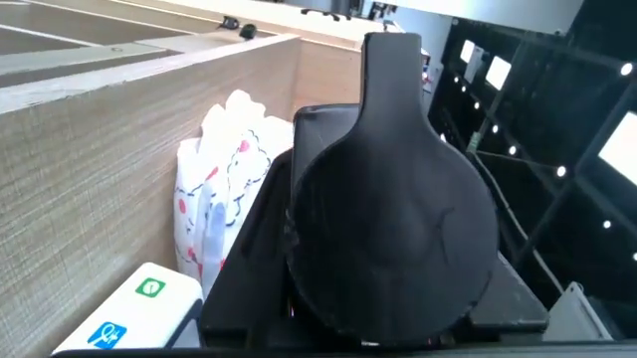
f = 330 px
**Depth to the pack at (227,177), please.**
About 0.300 metres.

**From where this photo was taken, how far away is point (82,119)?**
About 0.183 metres.

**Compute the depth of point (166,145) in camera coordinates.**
About 0.275 metres.

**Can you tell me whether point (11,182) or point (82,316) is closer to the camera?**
Point (11,182).

